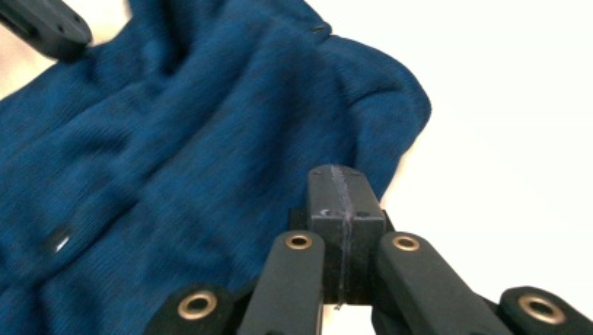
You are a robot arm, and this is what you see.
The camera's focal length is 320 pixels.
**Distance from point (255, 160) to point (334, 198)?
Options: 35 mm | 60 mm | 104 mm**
60 mm

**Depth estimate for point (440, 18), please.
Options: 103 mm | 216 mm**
216 mm

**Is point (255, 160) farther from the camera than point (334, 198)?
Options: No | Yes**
Yes

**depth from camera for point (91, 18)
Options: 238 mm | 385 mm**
238 mm

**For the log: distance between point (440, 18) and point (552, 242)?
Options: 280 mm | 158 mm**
158 mm

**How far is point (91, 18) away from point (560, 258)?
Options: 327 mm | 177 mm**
327 mm

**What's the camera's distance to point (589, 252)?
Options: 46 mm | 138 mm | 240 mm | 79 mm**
138 mm

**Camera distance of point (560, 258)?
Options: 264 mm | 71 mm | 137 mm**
137 mm

